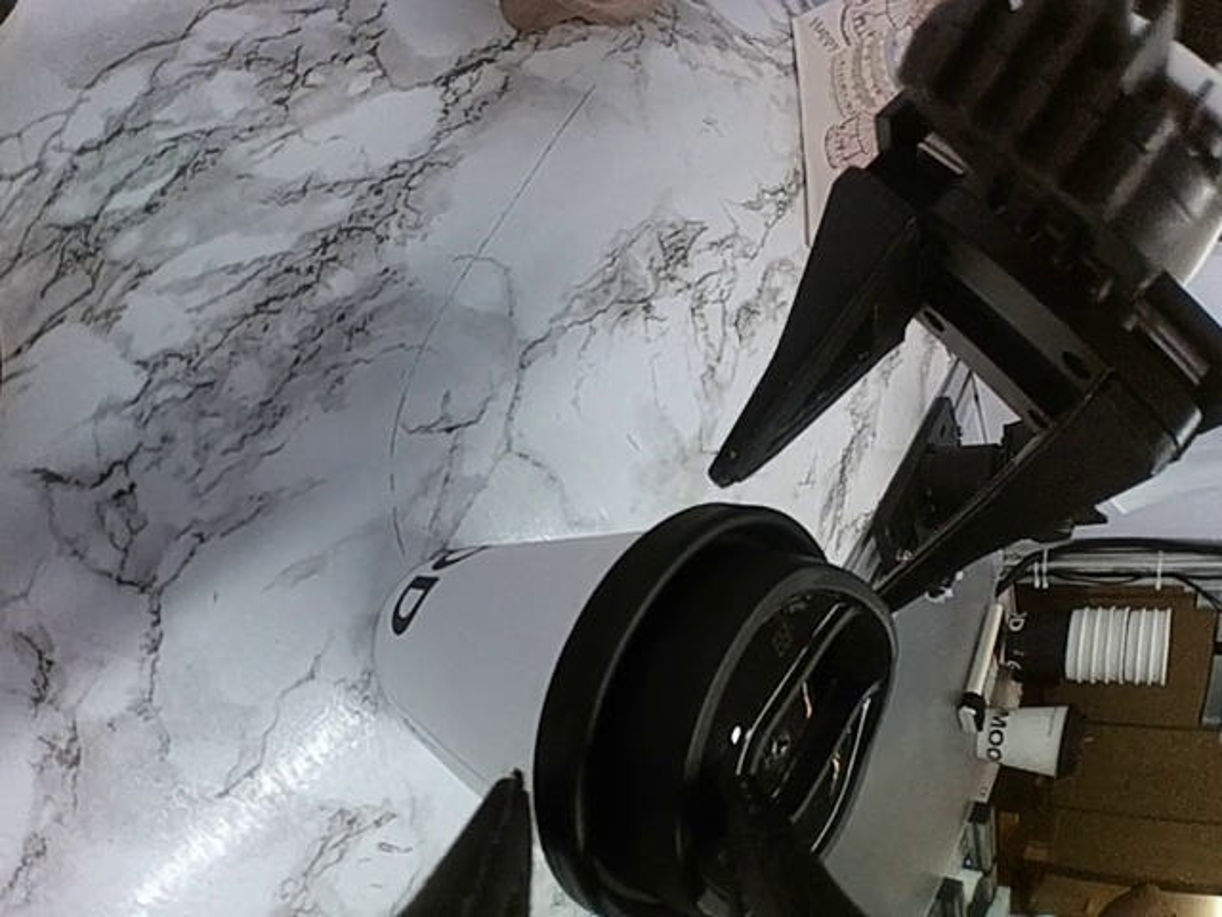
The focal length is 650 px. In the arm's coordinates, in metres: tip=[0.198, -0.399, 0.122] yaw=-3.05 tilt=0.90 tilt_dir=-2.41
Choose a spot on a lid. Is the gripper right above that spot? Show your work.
Lid: at (705, 728)
Where the gripper would land: (629, 807)
Offset right in the image ≈ 0.002 m
Offset up in the image ≈ 0.016 m
Image right, in the arm's axes = (cos(yaw), sin(yaw)) = (cos(-3.05), sin(-3.05)) = (-0.996, -0.091)
Image up, in the arm's axes = (-sin(yaw), cos(yaw)) = (0.091, -0.996)
Move = offset right × image right + offset up × image up = 0.002 × (-0.996, -0.091) + 0.016 × (0.091, -0.996) = (-0.001, -0.016) m
Target = tip + move = (0.198, -0.399) + (-0.001, -0.016) = (0.197, -0.415) m
Distance to move = √((-0.001)² + (-0.016)²) = 0.016 m
Lined up (within 0.02 m)? 0.016 < 0.02, so yes
